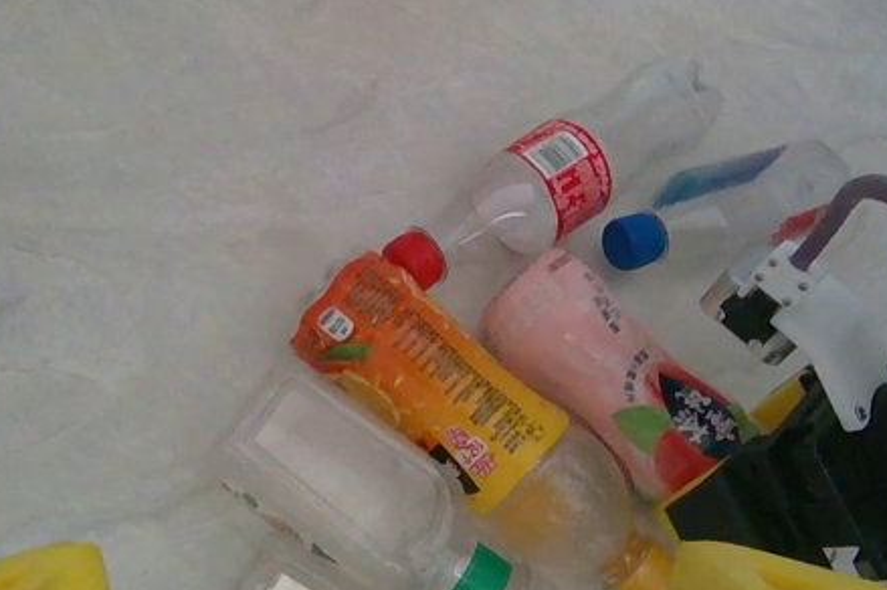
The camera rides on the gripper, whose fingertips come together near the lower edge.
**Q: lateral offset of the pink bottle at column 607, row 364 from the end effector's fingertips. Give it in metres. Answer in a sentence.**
Laterally, the pink bottle at column 607, row 364 lies away from the gripper tips by 0.104 m right.

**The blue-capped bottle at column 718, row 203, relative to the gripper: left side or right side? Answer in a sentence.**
To grasp the blue-capped bottle at column 718, row 203, the jaws have to slide right.

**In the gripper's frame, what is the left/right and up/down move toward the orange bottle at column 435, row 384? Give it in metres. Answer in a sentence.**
The in-plane displacement from the gripper axis to the orange bottle at column 435, row 384 amounts to 0.023 m right and 0.118 m down.

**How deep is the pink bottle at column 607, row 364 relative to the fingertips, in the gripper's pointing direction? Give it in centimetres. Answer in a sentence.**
The remaining forward travel before the fingers are even with the pink bottle at column 607, row 364 is 24.7 cm.

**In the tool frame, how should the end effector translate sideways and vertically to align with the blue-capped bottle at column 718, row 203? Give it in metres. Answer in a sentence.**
The alignment correction needed for the blue-capped bottle at column 718, row 203 in gripper coordinates is 0.193 m right and 0.084 m down.

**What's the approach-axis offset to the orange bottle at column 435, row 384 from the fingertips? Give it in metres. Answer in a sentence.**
For the fingertips to be even with the orange bottle at column 435, row 384, the arm must advance 0.224 m.

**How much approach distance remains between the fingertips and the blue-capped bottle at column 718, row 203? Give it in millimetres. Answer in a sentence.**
The forward distance from the fingertips along the gripper's pointing direction to the blue-capped bottle at column 718, row 203 is 361 mm.

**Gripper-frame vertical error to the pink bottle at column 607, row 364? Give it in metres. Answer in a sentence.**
The up/down offset of the pink bottle at column 607, row 364 from the tool axis, in the gripper's own frame, is 0.122 m down.

